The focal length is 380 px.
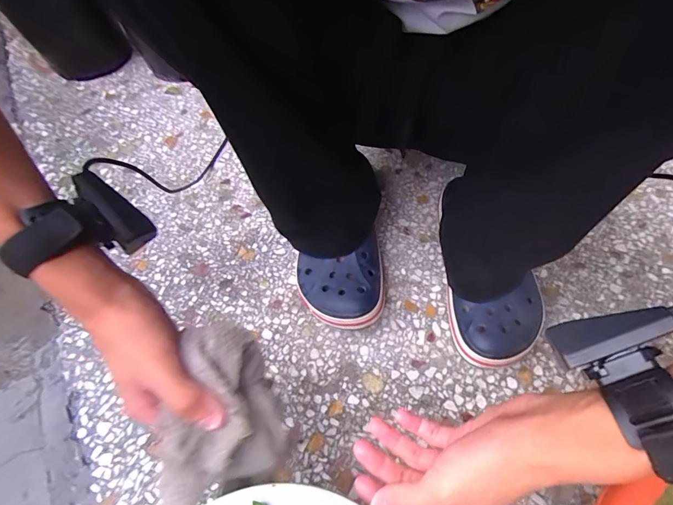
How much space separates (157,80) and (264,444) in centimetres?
76.8

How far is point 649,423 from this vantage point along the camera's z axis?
187 mm

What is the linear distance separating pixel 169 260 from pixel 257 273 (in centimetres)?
13.4

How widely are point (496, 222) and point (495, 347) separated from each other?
0.143 metres

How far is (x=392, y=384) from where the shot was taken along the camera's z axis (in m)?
0.464

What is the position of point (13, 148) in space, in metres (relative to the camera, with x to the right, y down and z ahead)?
(-0.234, -0.076, 0.295)

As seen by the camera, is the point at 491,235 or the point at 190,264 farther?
the point at 190,264

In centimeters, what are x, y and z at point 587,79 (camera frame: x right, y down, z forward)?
(21.9, -15.1, 31.8)

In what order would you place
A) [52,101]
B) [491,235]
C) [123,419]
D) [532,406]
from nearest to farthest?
[532,406], [491,235], [123,419], [52,101]

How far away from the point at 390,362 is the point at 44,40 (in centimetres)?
83.3

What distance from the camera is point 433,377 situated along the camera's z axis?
1.523ft

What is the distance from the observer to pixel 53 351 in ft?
1.690

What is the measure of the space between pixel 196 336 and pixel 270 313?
0.223 m

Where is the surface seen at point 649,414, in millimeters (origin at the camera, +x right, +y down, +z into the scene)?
(163, 84, 188)

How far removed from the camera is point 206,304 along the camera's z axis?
21.30 inches

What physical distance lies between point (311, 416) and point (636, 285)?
18.47 inches

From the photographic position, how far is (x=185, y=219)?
61.9 centimetres

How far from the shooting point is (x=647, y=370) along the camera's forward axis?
20.8cm

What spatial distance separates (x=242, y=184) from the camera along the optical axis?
0.649 metres

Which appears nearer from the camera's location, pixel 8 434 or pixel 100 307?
pixel 100 307

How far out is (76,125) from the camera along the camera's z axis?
2.435ft

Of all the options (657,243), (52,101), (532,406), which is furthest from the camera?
(52,101)
